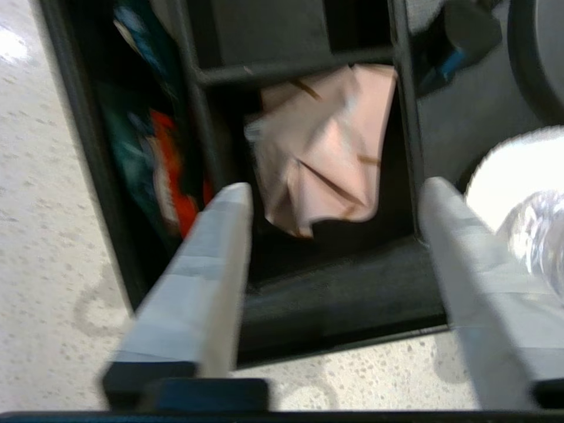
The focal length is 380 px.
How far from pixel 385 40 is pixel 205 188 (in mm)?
93

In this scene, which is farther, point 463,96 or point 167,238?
point 463,96

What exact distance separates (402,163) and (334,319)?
11.9 cm

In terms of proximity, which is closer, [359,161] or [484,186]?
[359,161]

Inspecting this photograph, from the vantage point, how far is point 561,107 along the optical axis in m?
0.20

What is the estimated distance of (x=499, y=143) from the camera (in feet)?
0.69

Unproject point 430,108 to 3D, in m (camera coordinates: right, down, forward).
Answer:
(0.082, -0.057, 0.206)

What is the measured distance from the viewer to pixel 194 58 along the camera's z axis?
0.418 ft

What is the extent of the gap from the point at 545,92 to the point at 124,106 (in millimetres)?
213

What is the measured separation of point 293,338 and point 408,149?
0.14 metres

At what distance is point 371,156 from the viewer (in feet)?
0.48

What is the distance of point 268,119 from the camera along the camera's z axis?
17.4 cm

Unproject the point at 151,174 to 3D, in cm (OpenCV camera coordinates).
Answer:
(-4.3, -1.3, 13.0)

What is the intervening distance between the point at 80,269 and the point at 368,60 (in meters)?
0.20

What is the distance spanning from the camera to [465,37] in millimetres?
163

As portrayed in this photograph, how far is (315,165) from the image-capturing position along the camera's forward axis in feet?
0.48

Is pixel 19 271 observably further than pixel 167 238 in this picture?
Yes

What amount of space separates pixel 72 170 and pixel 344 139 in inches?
6.24

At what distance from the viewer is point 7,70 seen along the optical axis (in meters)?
0.21

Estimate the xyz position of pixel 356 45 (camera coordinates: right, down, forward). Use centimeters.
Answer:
(3.8, -8.5, 19.4)

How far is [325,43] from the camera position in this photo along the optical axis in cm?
19.4
